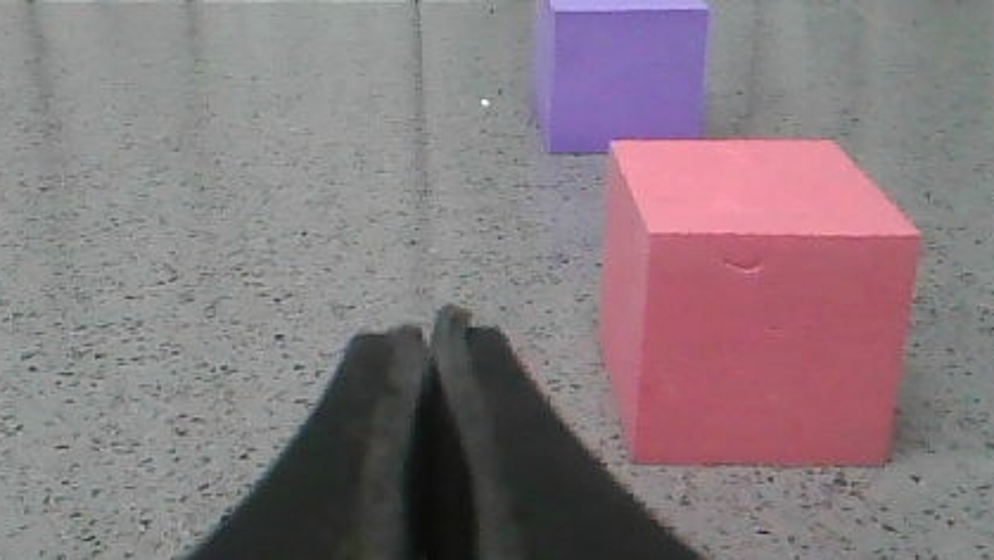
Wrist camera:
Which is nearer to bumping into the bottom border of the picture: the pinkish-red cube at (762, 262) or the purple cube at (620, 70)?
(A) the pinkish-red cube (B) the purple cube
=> A
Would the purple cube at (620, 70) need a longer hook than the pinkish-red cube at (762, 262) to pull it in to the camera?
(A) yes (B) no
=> A
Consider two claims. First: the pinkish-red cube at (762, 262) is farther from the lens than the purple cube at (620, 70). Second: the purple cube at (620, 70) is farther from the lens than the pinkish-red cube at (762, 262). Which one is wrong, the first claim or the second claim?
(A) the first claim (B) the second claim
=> A
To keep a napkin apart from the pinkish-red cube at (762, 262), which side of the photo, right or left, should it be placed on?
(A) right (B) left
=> B
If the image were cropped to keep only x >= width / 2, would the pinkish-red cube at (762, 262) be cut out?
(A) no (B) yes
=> A
